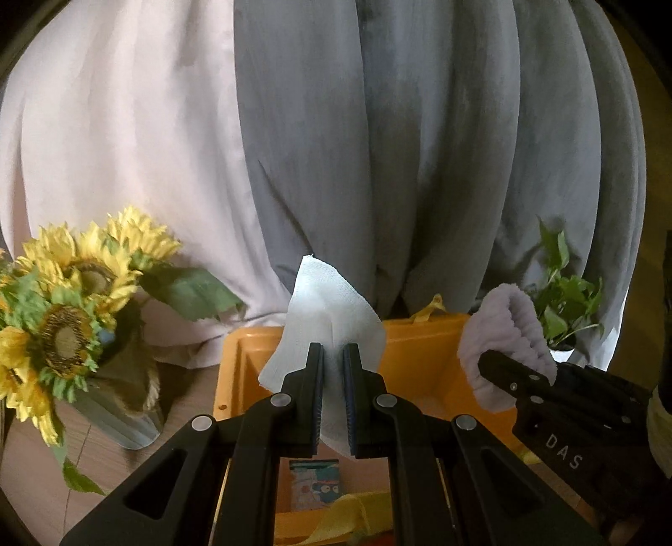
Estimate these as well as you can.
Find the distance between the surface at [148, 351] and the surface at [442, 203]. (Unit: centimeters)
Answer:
37.9 cm.
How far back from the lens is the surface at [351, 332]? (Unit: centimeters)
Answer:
12.5 cm.
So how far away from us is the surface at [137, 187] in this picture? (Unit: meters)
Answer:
0.216 m.
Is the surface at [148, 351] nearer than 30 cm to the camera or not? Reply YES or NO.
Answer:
YES.
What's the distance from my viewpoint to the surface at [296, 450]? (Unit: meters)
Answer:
0.062 m.
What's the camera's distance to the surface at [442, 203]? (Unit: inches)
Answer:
11.8 in.
